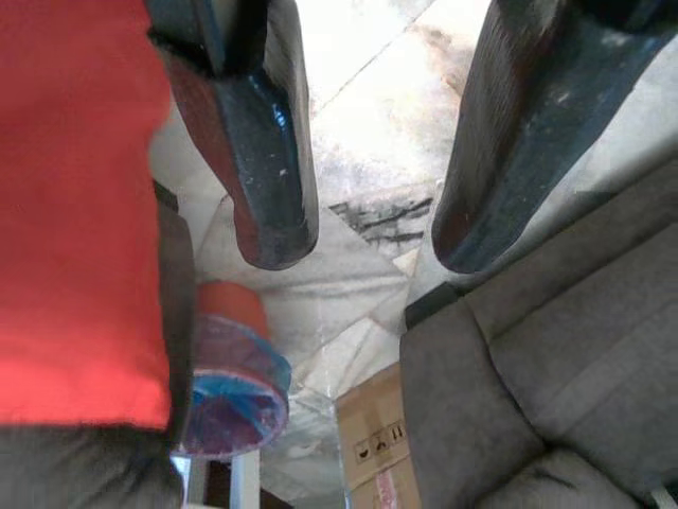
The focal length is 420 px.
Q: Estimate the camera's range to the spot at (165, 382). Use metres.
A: 0.338 metres
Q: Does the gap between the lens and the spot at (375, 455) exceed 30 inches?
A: yes
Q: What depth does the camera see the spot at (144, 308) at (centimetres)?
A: 33.2 centimetres
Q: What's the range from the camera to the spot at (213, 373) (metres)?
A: 0.666 metres
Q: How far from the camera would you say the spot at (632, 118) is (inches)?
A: 30.9 inches
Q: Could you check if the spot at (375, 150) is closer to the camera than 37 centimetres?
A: no
